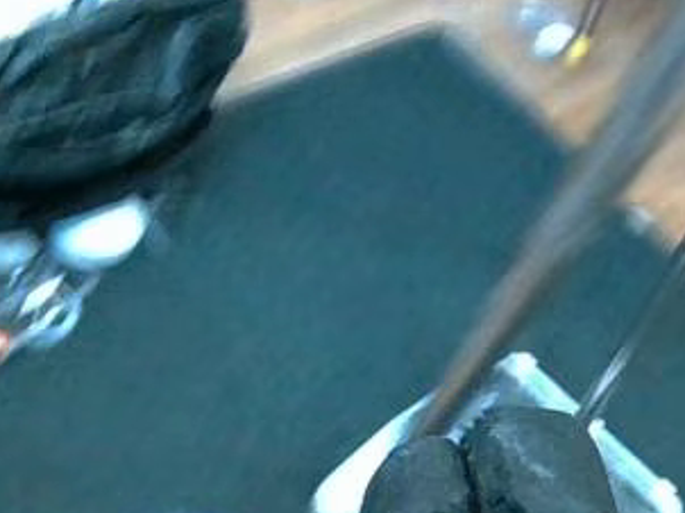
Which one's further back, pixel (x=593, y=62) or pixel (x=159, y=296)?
Of the pair pixel (x=593, y=62) and pixel (x=159, y=296), the one farther out is pixel (x=593, y=62).
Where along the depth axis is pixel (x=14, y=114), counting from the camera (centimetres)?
The distance from the camera to pixel (x=14, y=114) is 83.4 cm.
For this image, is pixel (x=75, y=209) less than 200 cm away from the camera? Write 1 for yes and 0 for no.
1
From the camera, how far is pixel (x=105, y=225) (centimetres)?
The distance between the camera and pixel (x=105, y=225) comes out to 92.4 cm.
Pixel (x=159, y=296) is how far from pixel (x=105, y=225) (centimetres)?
The 3D distance between pixel (x=105, y=225) and pixel (x=159, y=296) comes to 8.8 cm.
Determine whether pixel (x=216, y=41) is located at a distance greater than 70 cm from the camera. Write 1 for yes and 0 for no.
1
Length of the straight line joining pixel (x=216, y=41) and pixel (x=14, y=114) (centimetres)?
From pixel (x=216, y=41) to pixel (x=14, y=114) it is 21.0 cm.
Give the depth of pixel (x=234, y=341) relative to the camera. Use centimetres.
The estimated depth of pixel (x=234, y=341) from the camera is 88.6 cm.
